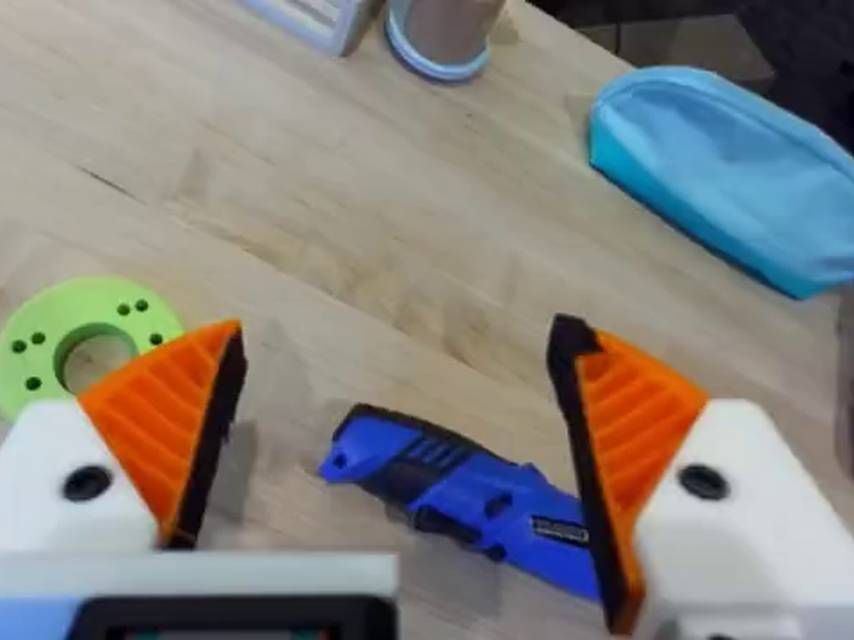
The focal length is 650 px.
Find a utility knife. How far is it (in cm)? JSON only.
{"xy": [475, 498], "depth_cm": 32.1}
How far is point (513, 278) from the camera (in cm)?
42.6
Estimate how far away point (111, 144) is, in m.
0.371
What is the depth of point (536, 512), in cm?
32.6
